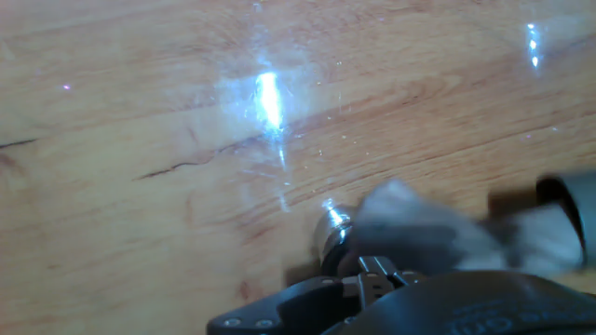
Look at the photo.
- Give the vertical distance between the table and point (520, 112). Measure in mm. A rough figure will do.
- 0 millimetres
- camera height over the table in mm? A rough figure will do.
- 427 millimetres
